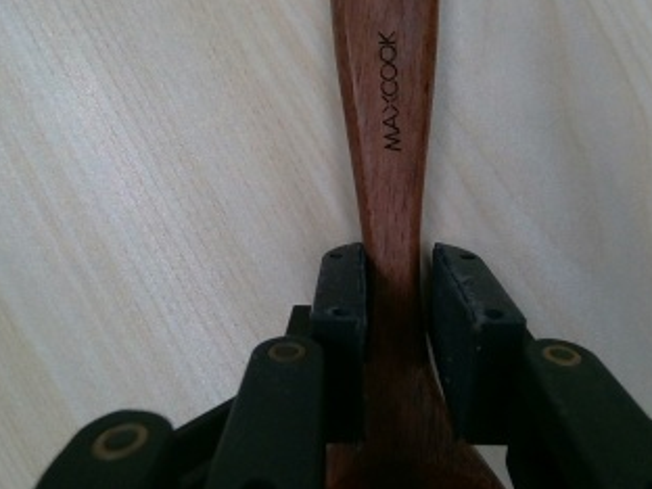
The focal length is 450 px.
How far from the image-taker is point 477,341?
0.070 meters

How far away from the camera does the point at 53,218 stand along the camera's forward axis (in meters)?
0.114

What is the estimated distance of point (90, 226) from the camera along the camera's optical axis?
0.113m

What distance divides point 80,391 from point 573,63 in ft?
0.481

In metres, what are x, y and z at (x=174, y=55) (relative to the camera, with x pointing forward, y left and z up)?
(0.111, 0.036, 0.046)

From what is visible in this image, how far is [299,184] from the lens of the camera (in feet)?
0.366

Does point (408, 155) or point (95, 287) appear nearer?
point (408, 155)

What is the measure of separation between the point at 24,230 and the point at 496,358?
0.366ft

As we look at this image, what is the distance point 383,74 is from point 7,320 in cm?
10.7

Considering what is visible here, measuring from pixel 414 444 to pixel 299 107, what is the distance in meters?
0.080

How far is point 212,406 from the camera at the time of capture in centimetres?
11.4

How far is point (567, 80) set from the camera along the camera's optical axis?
109 mm

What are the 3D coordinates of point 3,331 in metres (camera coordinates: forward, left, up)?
(0.115, 0.079, -0.021)

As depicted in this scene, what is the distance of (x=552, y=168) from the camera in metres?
0.109

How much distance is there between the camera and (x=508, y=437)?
7.3 cm

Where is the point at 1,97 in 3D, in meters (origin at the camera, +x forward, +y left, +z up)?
(0.113, 0.078, 0.035)

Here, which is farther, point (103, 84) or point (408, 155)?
point (103, 84)

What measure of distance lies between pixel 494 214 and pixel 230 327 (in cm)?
7.1

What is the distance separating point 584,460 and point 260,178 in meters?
0.087

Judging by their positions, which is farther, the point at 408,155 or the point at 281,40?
the point at 281,40

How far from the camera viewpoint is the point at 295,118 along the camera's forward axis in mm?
111
